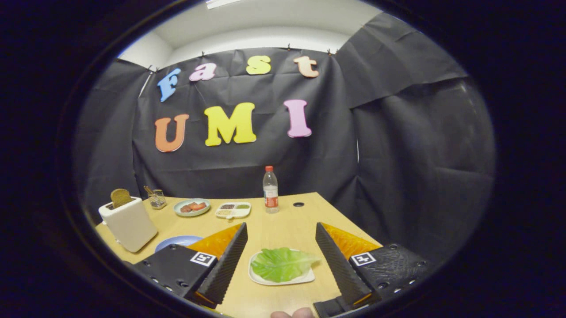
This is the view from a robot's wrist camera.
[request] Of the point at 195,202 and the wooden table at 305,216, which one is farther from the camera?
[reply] point at 195,202
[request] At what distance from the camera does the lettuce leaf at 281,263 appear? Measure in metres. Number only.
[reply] 0.243
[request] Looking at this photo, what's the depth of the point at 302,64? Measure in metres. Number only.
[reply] 0.901
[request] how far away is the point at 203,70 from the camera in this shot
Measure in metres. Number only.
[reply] 0.767
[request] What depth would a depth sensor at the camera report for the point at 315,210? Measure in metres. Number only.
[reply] 0.549
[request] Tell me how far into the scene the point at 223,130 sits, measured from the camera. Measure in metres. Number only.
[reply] 0.866
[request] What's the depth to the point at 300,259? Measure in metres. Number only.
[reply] 0.259
